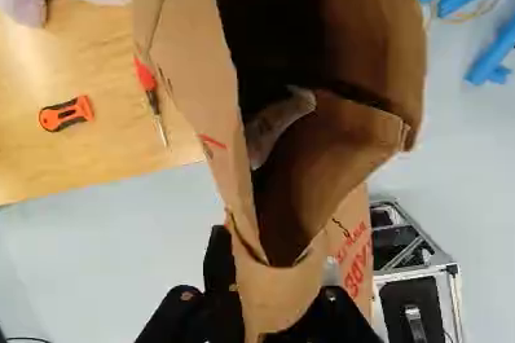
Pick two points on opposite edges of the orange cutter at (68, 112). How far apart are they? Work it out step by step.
True size ≈ 11.1 cm
Edges: (39, 121), (93, 106)
Apparent size = √((93 - 39)² + (121 - 106)²) = 56 px
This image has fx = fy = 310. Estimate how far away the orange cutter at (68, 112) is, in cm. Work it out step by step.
Depth = focal length · true size / apparent size = 310 · 11.1 / 56 = 61.4 cm
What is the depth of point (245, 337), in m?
0.107
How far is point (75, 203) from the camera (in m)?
1.442
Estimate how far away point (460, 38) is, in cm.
110.3
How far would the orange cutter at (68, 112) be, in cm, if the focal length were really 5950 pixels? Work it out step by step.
Depth = focal length · true size / apparent size = 5950 · 11.1 / 56 = 1179.4 cm
